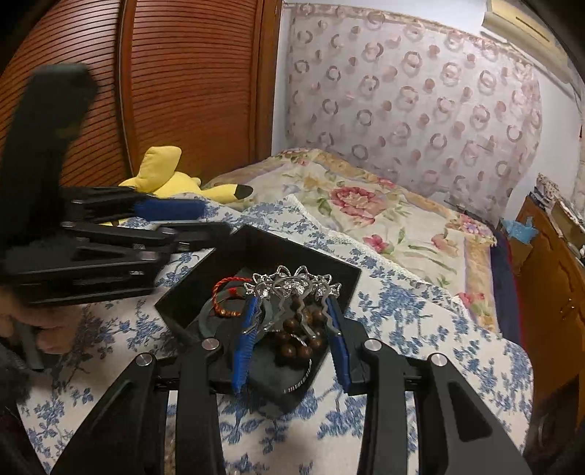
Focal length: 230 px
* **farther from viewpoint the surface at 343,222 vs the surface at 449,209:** The surface at 449,209.
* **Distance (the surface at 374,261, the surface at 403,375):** 0.65 m.
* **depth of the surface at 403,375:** 0.06 m.
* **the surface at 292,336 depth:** 0.18 m.
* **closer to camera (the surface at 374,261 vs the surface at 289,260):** The surface at 289,260.
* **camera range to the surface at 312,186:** 1.04 m.
